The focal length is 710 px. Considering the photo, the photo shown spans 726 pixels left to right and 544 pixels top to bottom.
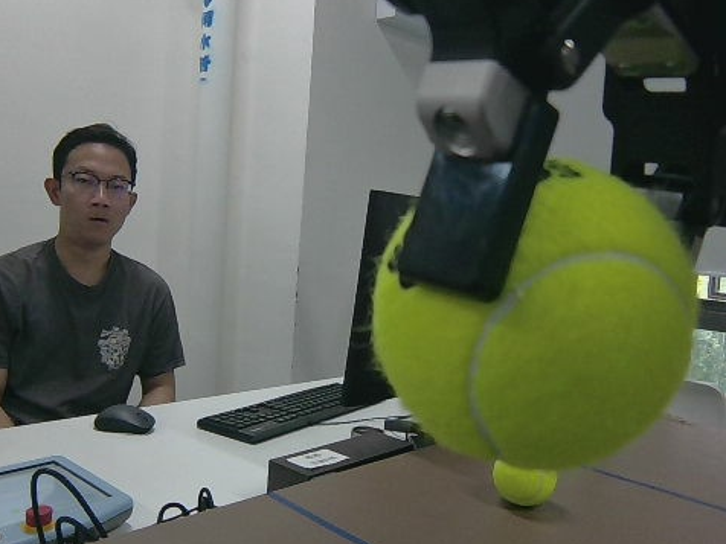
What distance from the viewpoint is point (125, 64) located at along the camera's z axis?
7.892 feet

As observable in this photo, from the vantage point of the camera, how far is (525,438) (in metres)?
0.152

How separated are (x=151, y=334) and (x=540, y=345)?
1651 millimetres

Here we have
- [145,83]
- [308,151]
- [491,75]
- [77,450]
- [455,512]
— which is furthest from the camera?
[145,83]

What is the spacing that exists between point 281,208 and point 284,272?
8.39 inches

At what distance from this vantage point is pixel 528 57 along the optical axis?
0.127 meters

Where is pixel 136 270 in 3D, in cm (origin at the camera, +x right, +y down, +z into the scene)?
(-54.1, -0.3, 169.1)

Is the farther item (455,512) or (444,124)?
(455,512)

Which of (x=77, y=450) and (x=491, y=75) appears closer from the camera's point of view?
(x=491, y=75)

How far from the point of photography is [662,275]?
0.151 meters

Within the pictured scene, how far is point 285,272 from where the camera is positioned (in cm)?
235.1

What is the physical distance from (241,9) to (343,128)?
54.9 cm

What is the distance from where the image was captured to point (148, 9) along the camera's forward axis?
8.003ft

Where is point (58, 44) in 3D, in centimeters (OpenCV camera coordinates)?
(-96.3, -71.9, 225.1)

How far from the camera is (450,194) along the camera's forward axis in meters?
0.139

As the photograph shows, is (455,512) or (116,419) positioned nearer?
(455,512)

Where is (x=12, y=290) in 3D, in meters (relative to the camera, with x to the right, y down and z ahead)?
(-0.727, 0.038, 1.469)

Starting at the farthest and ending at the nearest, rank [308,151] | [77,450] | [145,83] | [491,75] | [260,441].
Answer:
[145,83] → [308,151] → [260,441] → [77,450] → [491,75]

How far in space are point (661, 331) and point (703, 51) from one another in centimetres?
7.6

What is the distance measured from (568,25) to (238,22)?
8.270 ft

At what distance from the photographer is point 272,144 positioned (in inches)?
93.61

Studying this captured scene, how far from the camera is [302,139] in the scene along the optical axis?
90.44 inches

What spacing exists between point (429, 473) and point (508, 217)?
77.4 cm
